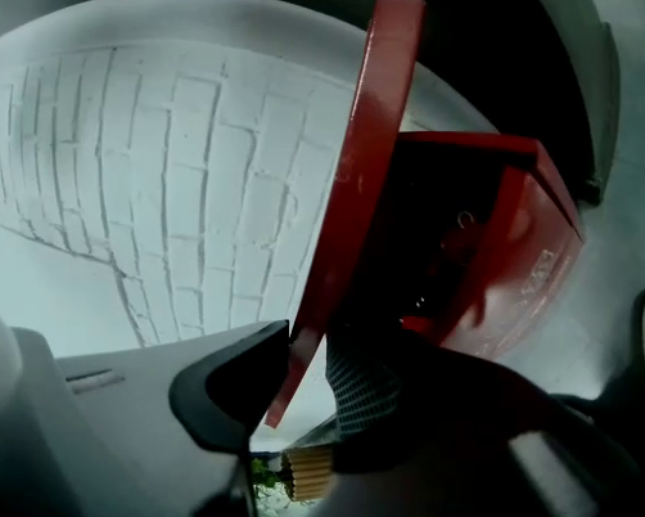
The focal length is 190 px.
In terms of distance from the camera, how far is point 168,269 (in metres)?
0.310

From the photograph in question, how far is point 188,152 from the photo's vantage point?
0.215m

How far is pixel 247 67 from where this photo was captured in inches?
6.70

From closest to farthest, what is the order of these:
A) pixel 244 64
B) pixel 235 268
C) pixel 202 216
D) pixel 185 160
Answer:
pixel 244 64, pixel 185 160, pixel 202 216, pixel 235 268

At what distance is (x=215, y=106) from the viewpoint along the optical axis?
190 mm

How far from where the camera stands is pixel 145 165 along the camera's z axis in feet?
0.672

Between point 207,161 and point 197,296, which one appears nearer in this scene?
point 207,161

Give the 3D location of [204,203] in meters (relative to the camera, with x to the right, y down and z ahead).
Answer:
(-0.183, -0.081, 0.264)

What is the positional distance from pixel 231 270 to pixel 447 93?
49.3 cm

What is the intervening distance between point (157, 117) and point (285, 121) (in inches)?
7.42

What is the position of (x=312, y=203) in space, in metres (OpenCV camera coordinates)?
(-0.015, -0.088, 0.304)

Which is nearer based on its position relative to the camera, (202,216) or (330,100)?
(330,100)

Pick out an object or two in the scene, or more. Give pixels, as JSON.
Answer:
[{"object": "lid", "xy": [365, 162]}, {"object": "red fire extinguisher box", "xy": [517, 266]}]

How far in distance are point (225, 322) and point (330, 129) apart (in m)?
0.441

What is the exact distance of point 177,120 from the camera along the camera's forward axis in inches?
7.30

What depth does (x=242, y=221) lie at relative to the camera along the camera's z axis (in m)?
0.296

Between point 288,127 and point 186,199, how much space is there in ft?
0.627

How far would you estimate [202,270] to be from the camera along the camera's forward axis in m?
0.327
